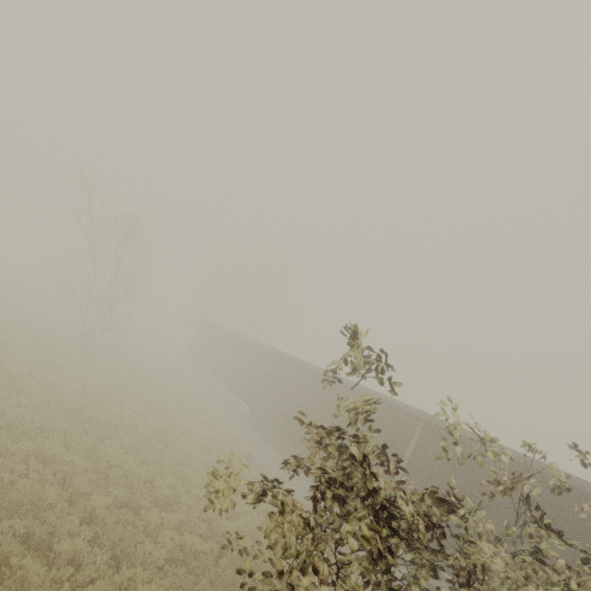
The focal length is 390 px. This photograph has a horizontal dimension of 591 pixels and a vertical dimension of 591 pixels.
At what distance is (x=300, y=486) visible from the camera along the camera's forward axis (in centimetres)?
1625

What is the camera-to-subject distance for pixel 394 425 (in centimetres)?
1411

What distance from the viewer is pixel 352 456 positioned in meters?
3.18

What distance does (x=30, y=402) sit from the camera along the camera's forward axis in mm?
12363

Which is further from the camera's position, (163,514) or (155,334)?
(155,334)

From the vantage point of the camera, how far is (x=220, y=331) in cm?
3139

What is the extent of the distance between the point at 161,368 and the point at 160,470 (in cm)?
1999

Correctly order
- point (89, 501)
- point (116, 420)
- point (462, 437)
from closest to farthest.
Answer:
point (89, 501)
point (462, 437)
point (116, 420)

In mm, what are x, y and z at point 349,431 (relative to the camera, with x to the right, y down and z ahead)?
(2198, 5698, 15644)

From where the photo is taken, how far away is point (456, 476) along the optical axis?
1155cm

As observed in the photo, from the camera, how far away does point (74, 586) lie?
20.6 feet

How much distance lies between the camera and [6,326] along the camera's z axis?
66.6 ft

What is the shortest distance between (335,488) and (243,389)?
845 inches

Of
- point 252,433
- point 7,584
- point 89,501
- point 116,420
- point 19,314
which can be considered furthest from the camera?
point 19,314

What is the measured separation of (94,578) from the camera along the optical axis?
6.50m

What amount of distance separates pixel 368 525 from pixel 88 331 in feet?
78.9

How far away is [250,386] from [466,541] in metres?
20.4

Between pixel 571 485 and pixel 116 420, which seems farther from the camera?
pixel 116 420

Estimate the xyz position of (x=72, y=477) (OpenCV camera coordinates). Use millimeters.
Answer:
(-5534, 4545, 8849)

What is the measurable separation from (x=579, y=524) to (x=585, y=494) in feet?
2.29

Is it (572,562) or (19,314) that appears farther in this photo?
(19,314)

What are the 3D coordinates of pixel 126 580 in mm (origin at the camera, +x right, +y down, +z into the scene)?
(-3304, 5617, 6889)
